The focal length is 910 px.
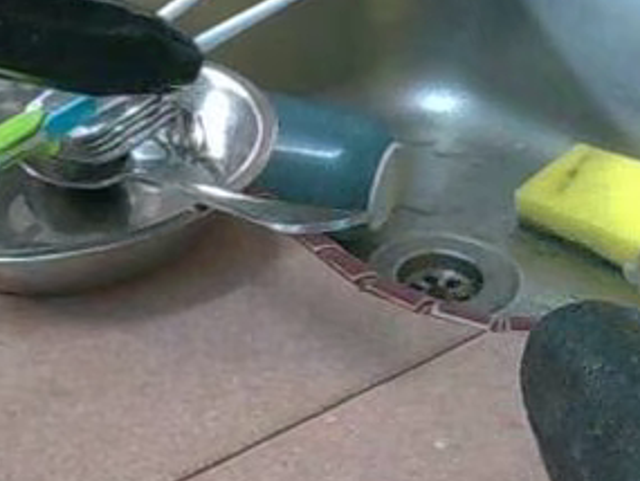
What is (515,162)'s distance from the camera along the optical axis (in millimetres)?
643

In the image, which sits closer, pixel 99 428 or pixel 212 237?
pixel 99 428

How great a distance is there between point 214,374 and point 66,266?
5.9 cm

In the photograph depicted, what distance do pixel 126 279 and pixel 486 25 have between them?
0.435 m

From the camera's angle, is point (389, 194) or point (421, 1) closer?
point (389, 194)

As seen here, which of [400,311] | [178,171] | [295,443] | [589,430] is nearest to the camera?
[589,430]

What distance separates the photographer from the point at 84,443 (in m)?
0.231

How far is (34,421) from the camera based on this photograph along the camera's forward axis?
0.237m

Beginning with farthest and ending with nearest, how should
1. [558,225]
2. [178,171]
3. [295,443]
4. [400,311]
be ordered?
1. [558,225]
2. [178,171]
3. [400,311]
4. [295,443]

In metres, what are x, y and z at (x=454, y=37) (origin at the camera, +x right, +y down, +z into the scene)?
(0.093, -0.143, 0.669)

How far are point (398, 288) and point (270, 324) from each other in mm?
42

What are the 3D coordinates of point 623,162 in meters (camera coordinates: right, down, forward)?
(0.180, -0.046, 0.582)

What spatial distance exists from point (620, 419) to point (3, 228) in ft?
0.891

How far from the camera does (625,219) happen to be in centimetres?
54.2

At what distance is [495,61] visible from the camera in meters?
0.661

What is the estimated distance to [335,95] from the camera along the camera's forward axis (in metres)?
0.678

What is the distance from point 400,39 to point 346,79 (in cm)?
4.7

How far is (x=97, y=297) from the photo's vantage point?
0.283 m

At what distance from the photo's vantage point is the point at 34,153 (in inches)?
12.38

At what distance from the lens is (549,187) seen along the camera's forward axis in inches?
22.73

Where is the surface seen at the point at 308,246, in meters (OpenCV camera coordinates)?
(-0.004, 0.002, 0.303)

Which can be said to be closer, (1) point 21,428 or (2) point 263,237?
(1) point 21,428

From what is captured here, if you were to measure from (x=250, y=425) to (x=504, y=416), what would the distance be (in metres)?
0.065
